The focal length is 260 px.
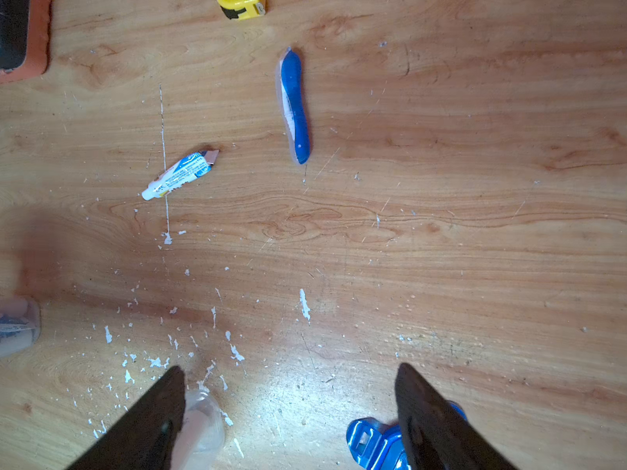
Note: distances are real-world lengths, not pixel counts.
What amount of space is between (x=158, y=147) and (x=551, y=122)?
1.255ft

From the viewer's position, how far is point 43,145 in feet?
1.104

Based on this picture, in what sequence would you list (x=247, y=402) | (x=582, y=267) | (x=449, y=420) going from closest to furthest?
(x=449, y=420)
(x=582, y=267)
(x=247, y=402)

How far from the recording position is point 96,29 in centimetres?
32.1

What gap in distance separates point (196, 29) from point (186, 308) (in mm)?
301

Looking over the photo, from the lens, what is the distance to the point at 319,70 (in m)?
0.264

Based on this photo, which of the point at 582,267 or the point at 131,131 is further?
the point at 131,131

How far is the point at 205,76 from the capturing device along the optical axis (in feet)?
0.947

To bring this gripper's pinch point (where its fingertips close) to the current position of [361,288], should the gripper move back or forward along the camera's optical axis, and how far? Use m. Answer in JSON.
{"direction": "forward", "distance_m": 0.156}

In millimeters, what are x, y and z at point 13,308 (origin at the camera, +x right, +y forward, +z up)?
(-387, 309, -89)

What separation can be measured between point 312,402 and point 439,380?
0.115m

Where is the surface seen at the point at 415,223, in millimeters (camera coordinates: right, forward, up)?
(90, 245, 10)

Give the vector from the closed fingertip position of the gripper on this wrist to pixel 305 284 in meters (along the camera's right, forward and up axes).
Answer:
(-0.001, 0.166, 0.003)

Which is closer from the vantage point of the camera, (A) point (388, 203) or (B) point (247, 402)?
(A) point (388, 203)

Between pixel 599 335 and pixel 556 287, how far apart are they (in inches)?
1.61

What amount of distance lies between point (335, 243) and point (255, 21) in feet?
0.788

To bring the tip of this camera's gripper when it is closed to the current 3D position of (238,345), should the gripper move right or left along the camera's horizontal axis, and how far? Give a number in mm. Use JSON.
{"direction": "left", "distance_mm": 73}

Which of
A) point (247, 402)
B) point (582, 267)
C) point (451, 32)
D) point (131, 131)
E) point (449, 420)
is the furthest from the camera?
point (131, 131)

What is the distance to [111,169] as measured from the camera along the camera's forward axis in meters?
0.312

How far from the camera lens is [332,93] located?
0.261 meters

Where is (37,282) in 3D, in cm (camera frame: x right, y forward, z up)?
(-38.2, 33.3, -6.3)

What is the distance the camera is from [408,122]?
24.7 cm

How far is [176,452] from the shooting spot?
0.699 feet

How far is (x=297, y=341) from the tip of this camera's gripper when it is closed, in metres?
0.174

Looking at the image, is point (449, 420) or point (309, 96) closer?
point (449, 420)

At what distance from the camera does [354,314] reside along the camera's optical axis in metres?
0.253

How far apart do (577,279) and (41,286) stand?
586 millimetres
